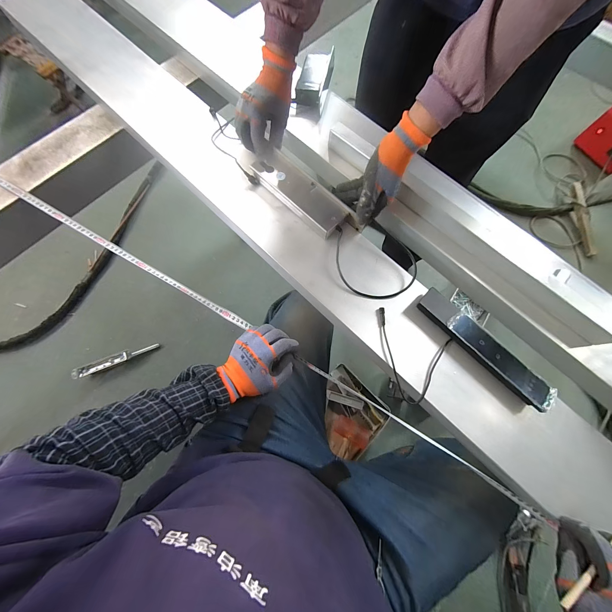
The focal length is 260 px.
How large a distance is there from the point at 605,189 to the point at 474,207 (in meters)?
1.27

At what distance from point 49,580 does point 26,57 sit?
1697mm

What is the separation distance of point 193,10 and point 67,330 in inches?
42.44

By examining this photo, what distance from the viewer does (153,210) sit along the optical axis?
1.10 metres

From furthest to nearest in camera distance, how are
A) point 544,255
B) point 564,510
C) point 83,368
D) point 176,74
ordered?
1. point 83,368
2. point 176,74
3. point 544,255
4. point 564,510

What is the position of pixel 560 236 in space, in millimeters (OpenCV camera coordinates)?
(1173, -321, 1212)

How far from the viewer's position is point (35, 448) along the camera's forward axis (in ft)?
0.92

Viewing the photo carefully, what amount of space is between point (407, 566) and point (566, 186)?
64.53 inches

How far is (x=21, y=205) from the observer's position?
547 millimetres

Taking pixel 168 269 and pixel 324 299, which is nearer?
pixel 324 299

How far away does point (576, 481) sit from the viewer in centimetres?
38.8

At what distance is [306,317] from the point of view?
526 mm

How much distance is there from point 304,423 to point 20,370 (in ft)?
3.59

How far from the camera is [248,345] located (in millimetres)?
452

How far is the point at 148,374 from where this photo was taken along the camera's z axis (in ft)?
3.18

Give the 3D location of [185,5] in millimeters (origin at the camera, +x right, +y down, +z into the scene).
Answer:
(-295, -740, 646)

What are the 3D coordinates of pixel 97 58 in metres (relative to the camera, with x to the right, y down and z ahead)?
(-0.447, -0.530, 0.563)

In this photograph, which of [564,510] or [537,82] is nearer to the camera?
[564,510]

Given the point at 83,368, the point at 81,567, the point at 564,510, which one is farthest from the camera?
the point at 83,368

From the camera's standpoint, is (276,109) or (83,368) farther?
(83,368)

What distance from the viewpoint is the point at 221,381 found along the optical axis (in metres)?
0.43

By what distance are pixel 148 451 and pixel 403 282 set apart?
1.511 ft

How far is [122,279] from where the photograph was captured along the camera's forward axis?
103.6 cm
